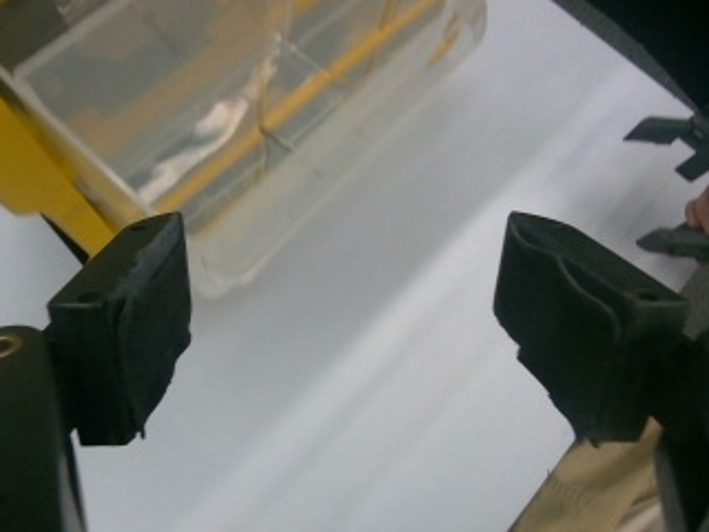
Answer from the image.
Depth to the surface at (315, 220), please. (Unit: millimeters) 434 mm
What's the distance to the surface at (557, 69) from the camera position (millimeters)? 535 mm
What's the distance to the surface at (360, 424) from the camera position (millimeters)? 393 mm
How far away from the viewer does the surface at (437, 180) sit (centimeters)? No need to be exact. 47 cm
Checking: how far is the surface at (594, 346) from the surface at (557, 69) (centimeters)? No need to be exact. 54 cm
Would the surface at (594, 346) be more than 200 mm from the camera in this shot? No
